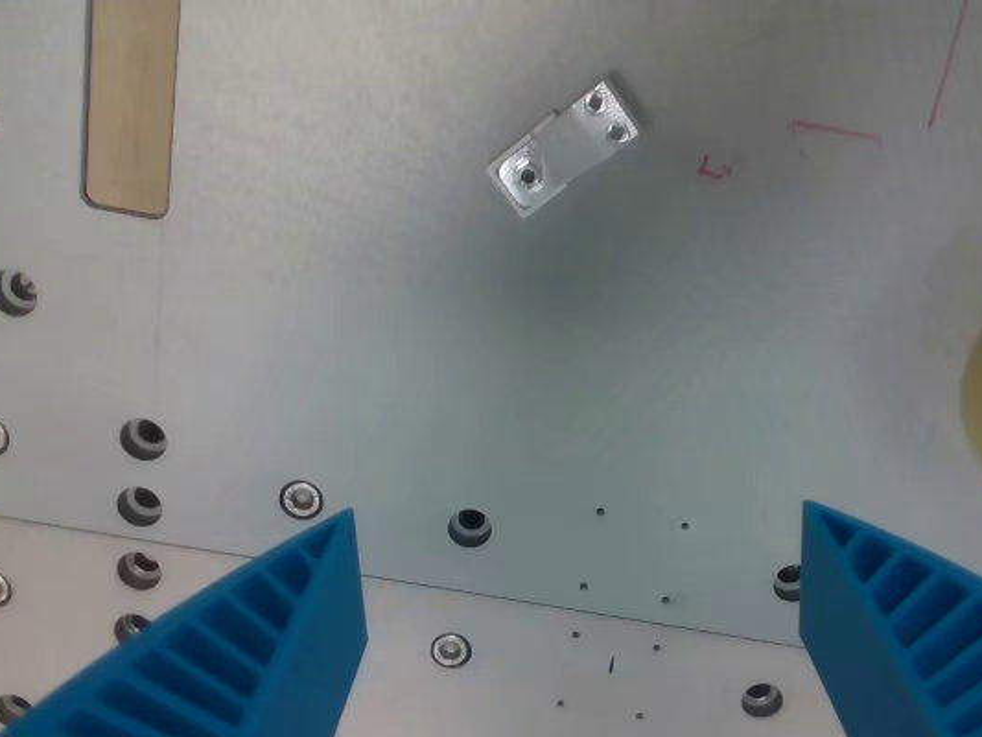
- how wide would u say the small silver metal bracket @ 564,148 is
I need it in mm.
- Roughly 22 millimeters
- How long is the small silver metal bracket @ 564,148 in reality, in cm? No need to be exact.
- Roughly 5 centimeters
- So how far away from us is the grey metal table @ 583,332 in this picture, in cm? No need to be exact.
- Roughly 44 centimeters
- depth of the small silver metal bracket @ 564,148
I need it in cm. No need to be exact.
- Roughly 39 centimeters
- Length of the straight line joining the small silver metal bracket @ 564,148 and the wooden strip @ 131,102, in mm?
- Roughly 156 millimeters
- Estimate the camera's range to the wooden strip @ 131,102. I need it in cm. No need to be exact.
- Roughly 40 centimeters
